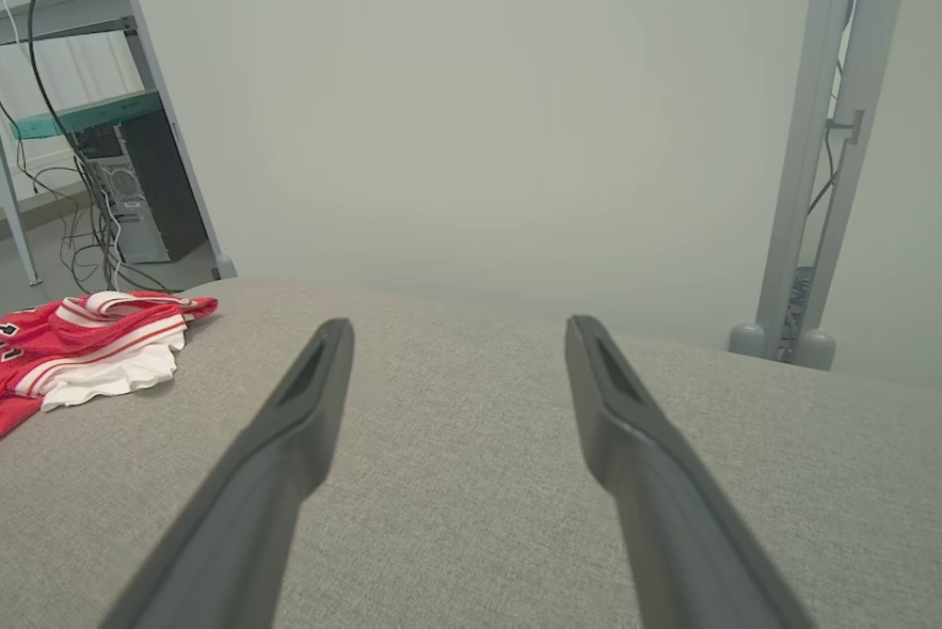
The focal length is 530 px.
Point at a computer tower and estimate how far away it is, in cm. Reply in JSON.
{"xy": [128, 150], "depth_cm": 157.4}
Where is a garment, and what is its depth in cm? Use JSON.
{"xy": [76, 349], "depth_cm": 47.2}
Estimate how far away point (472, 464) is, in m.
0.321
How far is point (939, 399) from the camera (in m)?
0.354
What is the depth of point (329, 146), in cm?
82.9
